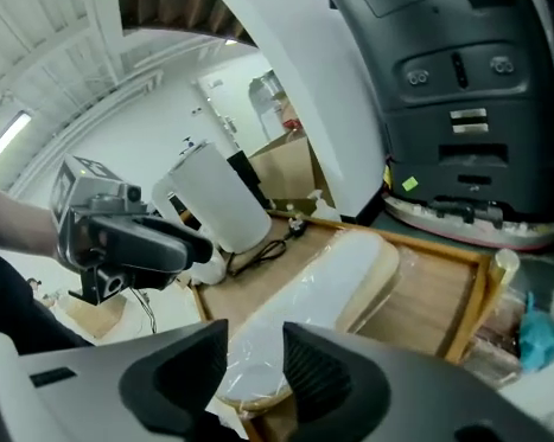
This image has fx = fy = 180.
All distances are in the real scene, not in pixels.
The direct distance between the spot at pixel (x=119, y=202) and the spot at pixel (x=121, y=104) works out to 346cm.
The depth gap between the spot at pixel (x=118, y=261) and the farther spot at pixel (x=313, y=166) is 61cm.
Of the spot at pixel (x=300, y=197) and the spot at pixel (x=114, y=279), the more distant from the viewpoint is the spot at pixel (x=300, y=197).
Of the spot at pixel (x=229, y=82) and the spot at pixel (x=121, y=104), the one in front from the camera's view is the spot at pixel (x=121, y=104).
